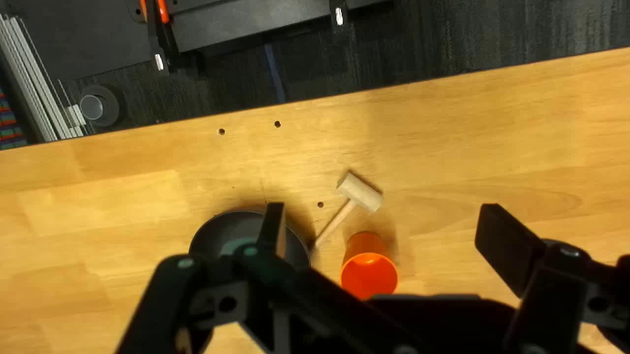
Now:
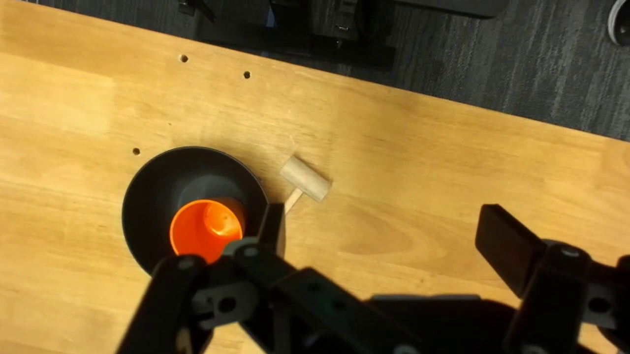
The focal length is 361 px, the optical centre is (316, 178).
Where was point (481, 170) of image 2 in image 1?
[517, 124]
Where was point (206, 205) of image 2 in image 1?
hidden
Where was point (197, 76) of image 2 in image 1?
[238, 141]
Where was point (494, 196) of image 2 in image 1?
[536, 143]
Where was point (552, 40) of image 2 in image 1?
out of view
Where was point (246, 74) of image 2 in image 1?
[277, 124]
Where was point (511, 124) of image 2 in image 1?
[533, 72]
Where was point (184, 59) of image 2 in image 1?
[221, 131]
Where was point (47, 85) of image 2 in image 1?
[130, 192]
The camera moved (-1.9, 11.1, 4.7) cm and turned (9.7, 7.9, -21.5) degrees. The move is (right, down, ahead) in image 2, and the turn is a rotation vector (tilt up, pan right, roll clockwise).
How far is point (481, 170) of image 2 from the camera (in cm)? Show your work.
Match in image 1: (517, 124)
Lens distortion: small
Corrected for the turn = (517, 124) rotated by (-9.7, -7.9, 21.5) degrees = (452, 249)
Disparity in y = 249 - 170 = 79 px
Pixels from centre = 249 - 178 = 71 px
Depth = (focal length · move down - pixels from centre · move ahead) / disparity = (361 · 11.1 - 71 · 4.7) / 79 = (4007.1 - 333.7) / 79 = 3673.4 / 79 = 46.5 cm
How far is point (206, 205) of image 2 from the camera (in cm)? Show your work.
Match in image 1: hidden, so can't triangulate
Depth by eye ≈ 44.9 cm
